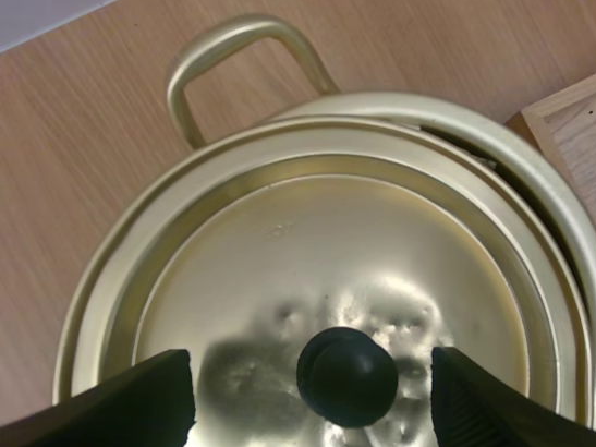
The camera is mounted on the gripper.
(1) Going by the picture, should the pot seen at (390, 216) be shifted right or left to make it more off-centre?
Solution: right
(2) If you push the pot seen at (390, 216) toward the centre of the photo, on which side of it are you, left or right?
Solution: right
